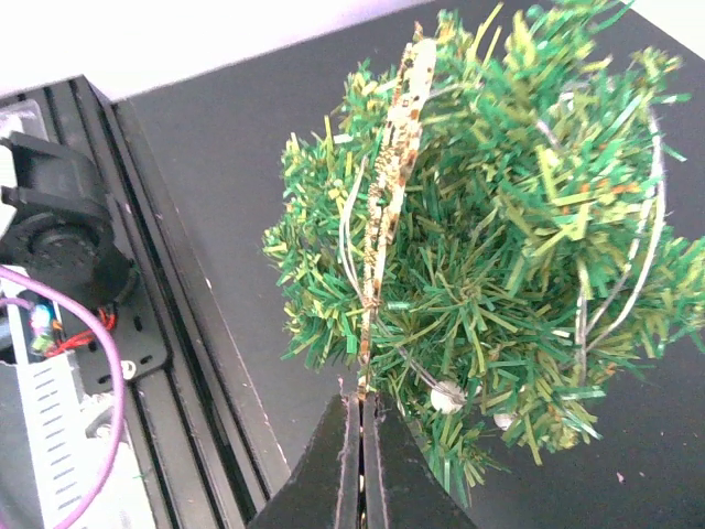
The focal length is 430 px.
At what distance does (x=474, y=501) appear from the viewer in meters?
0.32

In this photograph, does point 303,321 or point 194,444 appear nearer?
point 303,321

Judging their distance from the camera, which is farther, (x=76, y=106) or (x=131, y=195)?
(x=76, y=106)

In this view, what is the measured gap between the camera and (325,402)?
35.7 cm

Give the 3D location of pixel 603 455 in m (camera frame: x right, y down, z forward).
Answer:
(0.203, 0.151, 0.339)

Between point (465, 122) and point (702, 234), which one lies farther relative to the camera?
point (702, 234)

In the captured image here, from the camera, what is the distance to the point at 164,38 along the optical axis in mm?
550

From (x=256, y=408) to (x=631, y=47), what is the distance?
66.2cm

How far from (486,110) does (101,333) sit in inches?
13.49

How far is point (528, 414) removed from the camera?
14.6cm

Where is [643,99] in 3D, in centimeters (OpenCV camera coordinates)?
(9.7, -5.5, 14.0)

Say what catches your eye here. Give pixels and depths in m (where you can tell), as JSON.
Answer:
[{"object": "black rail", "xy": [131, 331], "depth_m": 0.372}, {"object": "white bead string", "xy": [446, 397]}, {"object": "tree", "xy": [517, 254], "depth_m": 0.132}, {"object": "flat gold ornament", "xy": [394, 165]}]

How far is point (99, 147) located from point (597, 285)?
52.3cm

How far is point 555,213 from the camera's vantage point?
0.12 metres

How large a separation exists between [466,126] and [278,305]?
0.29 m

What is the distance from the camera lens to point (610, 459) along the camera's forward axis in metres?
0.34

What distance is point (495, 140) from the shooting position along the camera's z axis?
0.13m

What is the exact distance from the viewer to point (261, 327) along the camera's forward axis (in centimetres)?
38.7
